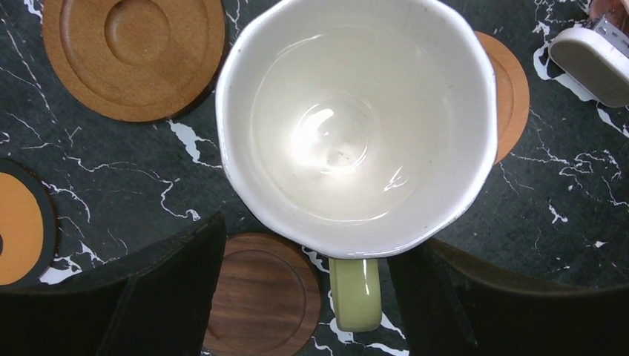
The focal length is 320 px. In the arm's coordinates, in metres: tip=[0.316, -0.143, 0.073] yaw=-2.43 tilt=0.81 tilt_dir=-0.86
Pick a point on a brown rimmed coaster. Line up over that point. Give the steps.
Brown rimmed coaster: pixel (267, 297)
Spot straight below the gripper: (303, 219)
Offset right in the image ~ -0.023 m
Offset up in the image ~ -0.061 m
Image right, in the arm's axes = (cos(yaw), sin(yaw)) = (cos(-2.43), sin(-2.43)) = (-0.757, -0.653)
Image up, in the arm's axes = (-sin(yaw), cos(yaw)) = (0.653, -0.757)
Move = offset right * image right + offset up * image up = -0.023 * (-0.757, -0.653) + (-0.061) * (0.653, -0.757) = (-0.022, 0.061) m
Goal = tip + move = (0.316, -0.143) + (-0.022, 0.061) = (0.294, -0.082) m
Distance to move = sqrt((-0.022)**2 + 0.061**2) = 0.065 m
Already lined up (within 0.02 m)? 0.065 >= 0.02, so no
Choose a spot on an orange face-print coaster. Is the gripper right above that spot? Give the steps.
Orange face-print coaster: pixel (27, 213)
Spot straight below the gripper: (303, 219)
Offset right in the image ~ -0.182 m
Offset up in the image ~ -0.008 m
Image right, in the arm's axes = (cos(yaw), sin(yaw)) = (cos(-2.43), sin(-2.43)) = (-0.757, -0.653)
Image up, in the arm's axes = (-sin(yaw), cos(yaw)) = (0.653, -0.757)
Move = offset right * image right + offset up * image up = -0.182 * (-0.757, -0.653) + (-0.008) * (0.653, -0.757) = (0.133, 0.125) m
Goal = tip + move = (0.316, -0.143) + (0.133, 0.125) = (0.449, -0.018) m
Distance to move = sqrt(0.133**2 + 0.125**2) = 0.183 m
Lined up (within 0.02 m)? 0.183 >= 0.02, so no
